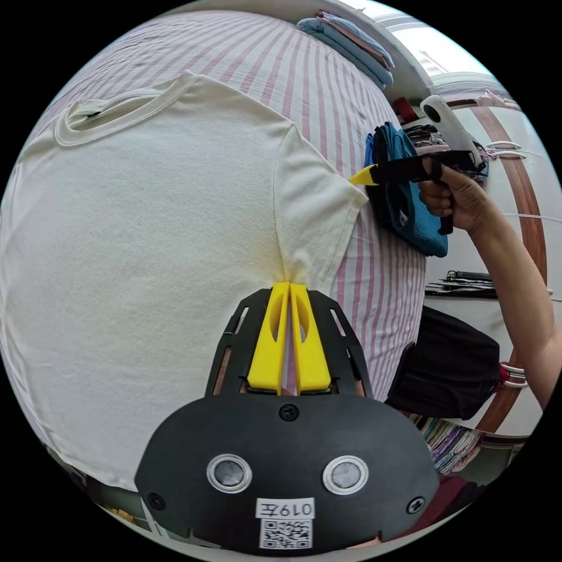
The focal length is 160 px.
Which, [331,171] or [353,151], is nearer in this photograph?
[331,171]

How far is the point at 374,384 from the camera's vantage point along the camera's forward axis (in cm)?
33.6

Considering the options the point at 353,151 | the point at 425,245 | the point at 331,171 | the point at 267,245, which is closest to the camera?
the point at 267,245

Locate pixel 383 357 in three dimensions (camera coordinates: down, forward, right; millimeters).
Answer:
(180, 338, 247)

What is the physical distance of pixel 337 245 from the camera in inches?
8.76

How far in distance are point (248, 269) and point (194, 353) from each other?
10.3 centimetres

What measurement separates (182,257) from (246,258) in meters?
0.062

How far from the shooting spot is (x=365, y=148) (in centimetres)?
27.8

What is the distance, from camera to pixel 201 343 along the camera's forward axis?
14.7cm

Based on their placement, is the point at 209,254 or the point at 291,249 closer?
the point at 209,254

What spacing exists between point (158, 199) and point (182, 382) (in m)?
0.186

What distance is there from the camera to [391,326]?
1.105 feet

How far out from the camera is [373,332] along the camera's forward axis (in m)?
0.298

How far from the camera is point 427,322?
31.44 inches

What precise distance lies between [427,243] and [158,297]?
1.648 ft

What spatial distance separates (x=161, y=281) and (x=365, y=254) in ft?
0.963

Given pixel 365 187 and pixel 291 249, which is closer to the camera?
pixel 291 249

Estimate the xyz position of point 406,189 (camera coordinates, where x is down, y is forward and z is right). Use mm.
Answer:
(-164, 209, 213)

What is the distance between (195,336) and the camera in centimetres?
14.4

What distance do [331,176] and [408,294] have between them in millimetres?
373

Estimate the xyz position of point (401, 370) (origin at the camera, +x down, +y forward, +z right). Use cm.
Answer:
(30.0, 43.5, 40.8)

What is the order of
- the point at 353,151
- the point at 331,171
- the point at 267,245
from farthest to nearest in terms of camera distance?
the point at 353,151 > the point at 331,171 > the point at 267,245

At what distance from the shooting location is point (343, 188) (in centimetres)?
22.1
